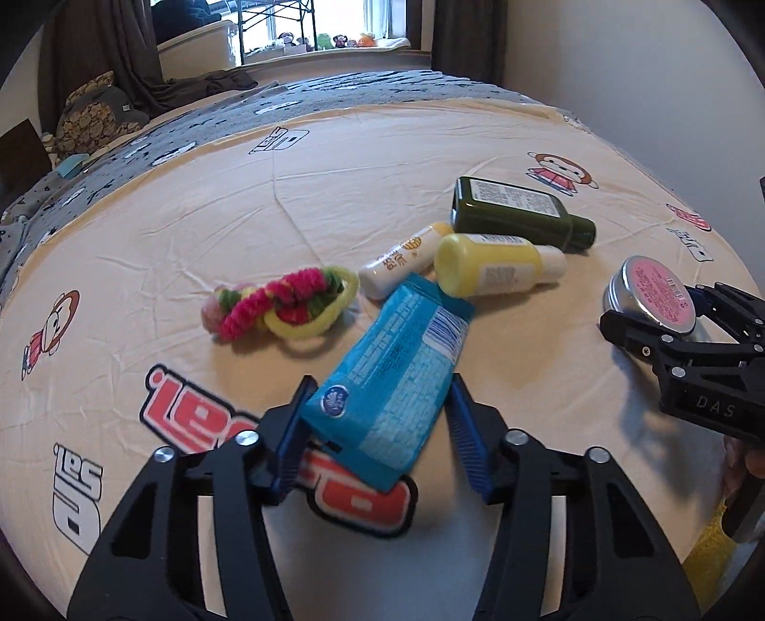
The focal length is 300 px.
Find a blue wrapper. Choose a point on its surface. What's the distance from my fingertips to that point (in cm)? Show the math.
Where the fingertips would meet: pixel (383, 384), depth: about 13.1 cm
Blue wrapper: pixel (373, 414), depth: about 9.6 cm
Forward = object depth - fingertip depth = 9.6 - 13.1 = -3.5 cm
Right of the fingertips: about -0.3 cm
Down from the fingertips: about 0.2 cm
Total distance = sqrt(forward^2 + right^2 + down^2) = sqrt((-3.5)^2 + (-0.3)^2 + 0.2^2) = 3.5 cm
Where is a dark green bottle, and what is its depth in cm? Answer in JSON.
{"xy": [484, 206], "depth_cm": 16.3}
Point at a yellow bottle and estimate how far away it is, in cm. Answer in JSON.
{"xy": [471, 263], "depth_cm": 12.7}
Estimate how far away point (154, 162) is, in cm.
35.5
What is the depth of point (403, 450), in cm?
9.3
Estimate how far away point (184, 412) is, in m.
0.111
